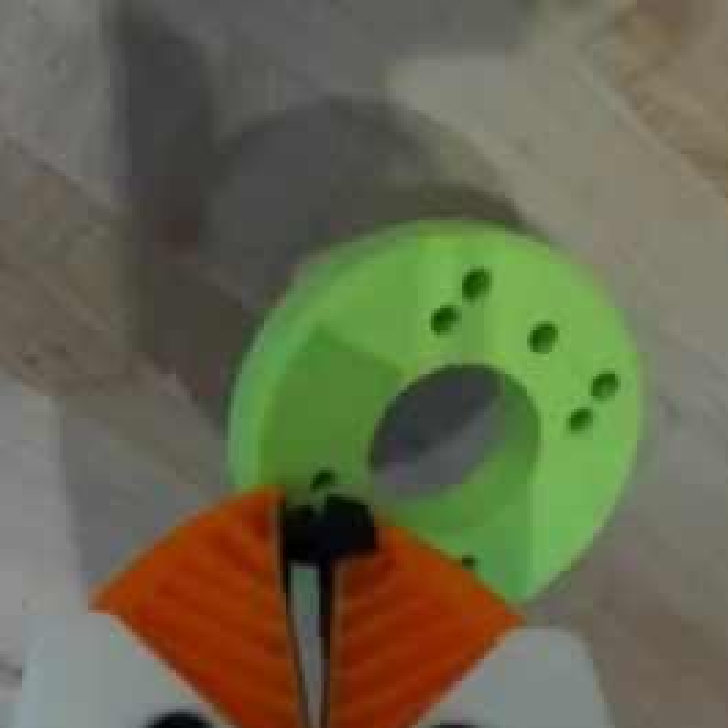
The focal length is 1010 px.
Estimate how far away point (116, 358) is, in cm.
23.9
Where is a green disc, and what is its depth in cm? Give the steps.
Pixel: (509, 303)
Opposite edges: (267, 312), (633, 468)
Size in the image = sqrt((633 - 267)**2 + (468 - 312)**2) = 398 px
Actual size ~ 8.2 cm
Distance from the camera = focal length * actual size / size in the image = 1010 * 8.2 / 398 = 20.8 cm
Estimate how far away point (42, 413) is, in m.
0.242
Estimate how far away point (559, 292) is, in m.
0.193
